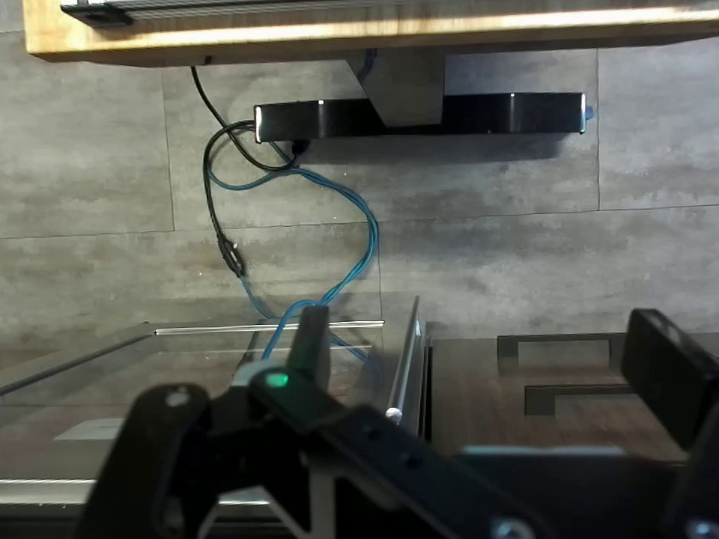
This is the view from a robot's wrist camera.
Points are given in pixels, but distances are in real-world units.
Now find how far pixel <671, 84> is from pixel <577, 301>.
40.2 centimeters.
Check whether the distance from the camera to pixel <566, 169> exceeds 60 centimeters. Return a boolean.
True
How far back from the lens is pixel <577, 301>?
98.0 centimeters.
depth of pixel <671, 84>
92.9 centimeters.
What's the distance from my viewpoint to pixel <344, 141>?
101.2 centimeters.
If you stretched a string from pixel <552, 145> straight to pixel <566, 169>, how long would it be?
4.9 centimeters.
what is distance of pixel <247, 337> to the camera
89.8 centimeters.
